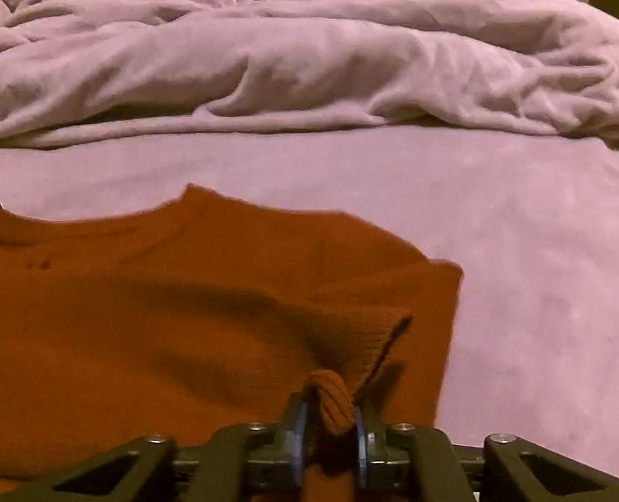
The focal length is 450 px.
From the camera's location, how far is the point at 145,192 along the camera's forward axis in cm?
34.8

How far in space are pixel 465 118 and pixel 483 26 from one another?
0.567 ft

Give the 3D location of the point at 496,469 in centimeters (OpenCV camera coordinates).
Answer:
(3.7, 4.2, 7.5)

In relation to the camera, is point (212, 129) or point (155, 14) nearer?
point (212, 129)

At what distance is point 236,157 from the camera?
40.2cm

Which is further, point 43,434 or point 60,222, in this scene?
point 60,222

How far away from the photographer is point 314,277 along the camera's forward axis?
24.0cm

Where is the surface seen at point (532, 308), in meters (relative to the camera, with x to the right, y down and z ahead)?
(0.125, 0.030, 0.232)

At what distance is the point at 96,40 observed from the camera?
512 mm

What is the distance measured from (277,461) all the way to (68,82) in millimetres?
525

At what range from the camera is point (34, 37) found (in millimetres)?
586

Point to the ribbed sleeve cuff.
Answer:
(332, 399)

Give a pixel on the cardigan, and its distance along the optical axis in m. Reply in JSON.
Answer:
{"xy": [79, 327], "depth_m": 0.177}

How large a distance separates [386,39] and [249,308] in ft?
1.334

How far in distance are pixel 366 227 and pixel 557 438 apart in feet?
0.506

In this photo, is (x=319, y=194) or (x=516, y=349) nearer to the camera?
(x=516, y=349)

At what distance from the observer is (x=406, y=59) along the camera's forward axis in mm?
464

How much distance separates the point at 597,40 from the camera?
1.566ft

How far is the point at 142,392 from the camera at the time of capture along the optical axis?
157mm
